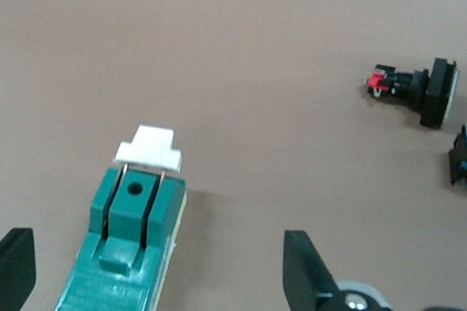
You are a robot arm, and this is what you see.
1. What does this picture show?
A gripper is over a plain brownish surface with a green part that has a white piece at its end, and black parts lie off to the right.
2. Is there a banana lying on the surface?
No, there is no banana on the surface.
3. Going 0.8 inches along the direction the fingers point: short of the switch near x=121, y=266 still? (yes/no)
Yes.
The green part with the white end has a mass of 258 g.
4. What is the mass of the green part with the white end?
The green part has a mass of 258 g.
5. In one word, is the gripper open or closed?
Open
